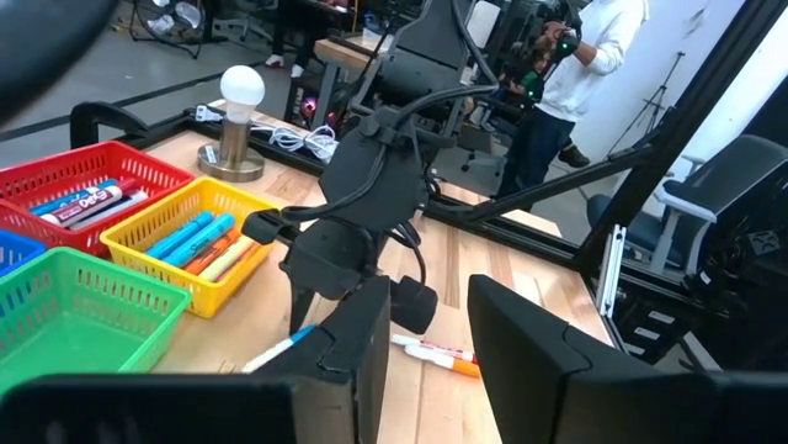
direction to move the pink-capped marker seen at (400, 339) to reach the pink marker seen at (100, 199), left or right: left
In image terms, the vertical direction the pink marker seen at (100, 199) must move to reach the pink-capped marker seen at (400, 339) is down.
